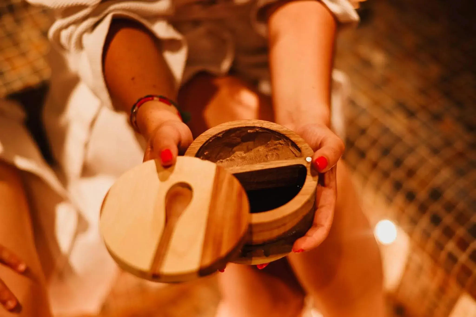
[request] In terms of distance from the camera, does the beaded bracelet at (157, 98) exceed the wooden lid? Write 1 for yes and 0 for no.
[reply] 1
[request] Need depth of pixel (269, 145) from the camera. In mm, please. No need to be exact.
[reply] 479 millimeters
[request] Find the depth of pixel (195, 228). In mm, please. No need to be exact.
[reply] 391 millimeters
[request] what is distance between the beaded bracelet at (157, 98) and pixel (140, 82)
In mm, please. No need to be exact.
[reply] 36 millimeters
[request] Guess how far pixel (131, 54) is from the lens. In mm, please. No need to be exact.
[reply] 581 millimeters
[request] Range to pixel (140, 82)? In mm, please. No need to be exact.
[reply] 571 millimeters
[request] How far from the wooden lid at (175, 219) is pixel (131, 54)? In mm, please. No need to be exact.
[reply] 246 millimeters
